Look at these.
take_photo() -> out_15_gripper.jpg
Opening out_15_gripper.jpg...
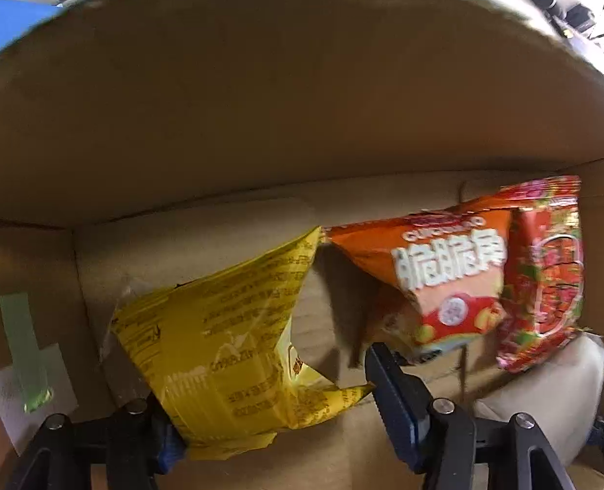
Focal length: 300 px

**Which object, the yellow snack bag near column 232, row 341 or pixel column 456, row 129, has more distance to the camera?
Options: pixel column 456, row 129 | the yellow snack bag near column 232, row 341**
pixel column 456, row 129

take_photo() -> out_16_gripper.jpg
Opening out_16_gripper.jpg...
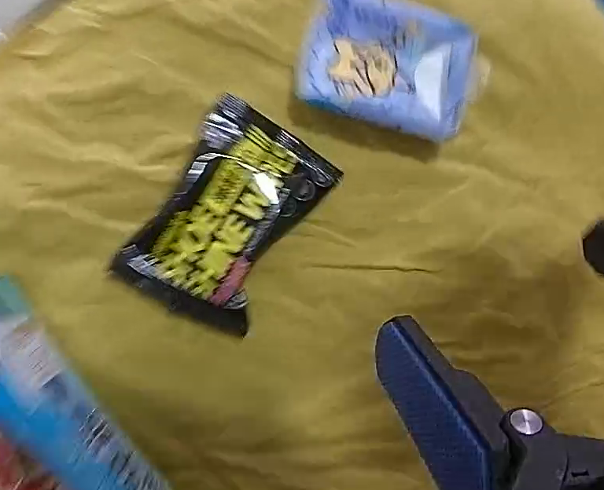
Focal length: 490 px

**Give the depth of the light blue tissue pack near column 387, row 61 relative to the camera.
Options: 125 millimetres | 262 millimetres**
262 millimetres

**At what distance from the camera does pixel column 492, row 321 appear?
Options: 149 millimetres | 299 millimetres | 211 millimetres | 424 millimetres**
299 millimetres

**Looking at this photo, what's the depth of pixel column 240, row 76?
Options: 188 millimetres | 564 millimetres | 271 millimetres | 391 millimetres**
271 millimetres

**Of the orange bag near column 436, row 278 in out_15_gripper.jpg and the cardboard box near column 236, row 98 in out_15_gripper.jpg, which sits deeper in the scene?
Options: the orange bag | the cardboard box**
the orange bag

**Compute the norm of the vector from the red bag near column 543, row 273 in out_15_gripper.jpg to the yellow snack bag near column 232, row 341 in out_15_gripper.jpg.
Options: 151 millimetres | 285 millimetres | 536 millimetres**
151 millimetres

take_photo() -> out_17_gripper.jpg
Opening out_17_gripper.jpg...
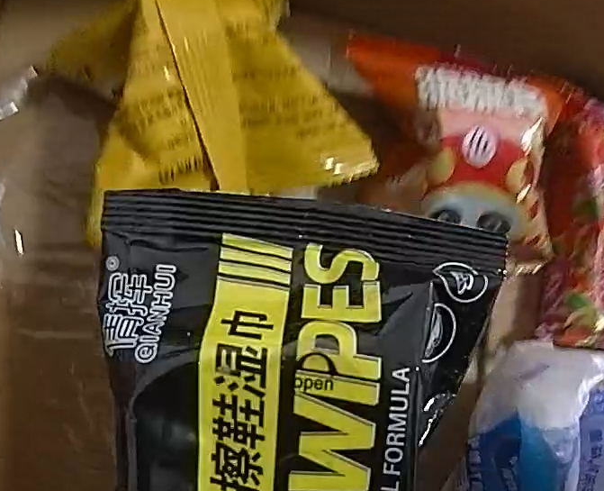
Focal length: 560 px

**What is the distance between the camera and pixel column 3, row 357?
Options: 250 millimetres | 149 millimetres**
149 millimetres

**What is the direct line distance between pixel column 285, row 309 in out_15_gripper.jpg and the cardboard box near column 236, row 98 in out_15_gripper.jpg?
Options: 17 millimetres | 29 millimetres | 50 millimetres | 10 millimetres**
50 millimetres

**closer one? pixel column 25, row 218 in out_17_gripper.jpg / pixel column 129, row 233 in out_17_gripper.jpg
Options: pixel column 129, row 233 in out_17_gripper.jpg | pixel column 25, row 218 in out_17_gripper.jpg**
pixel column 129, row 233 in out_17_gripper.jpg

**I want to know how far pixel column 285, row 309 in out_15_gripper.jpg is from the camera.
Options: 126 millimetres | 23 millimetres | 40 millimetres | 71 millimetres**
71 millimetres

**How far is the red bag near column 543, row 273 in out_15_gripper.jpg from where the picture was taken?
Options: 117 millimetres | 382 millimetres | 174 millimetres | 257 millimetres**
117 millimetres

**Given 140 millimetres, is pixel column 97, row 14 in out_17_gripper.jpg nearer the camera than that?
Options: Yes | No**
No

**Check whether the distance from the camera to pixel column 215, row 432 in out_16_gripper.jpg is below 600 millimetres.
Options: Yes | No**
Yes

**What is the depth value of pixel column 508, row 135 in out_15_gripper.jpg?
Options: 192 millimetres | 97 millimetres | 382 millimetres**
97 millimetres

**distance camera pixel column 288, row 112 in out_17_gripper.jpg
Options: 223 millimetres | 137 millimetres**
137 millimetres

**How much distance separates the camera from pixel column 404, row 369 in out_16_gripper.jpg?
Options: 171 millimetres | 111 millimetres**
111 millimetres

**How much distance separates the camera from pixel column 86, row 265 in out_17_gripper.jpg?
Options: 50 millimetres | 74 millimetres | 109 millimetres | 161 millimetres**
161 millimetres

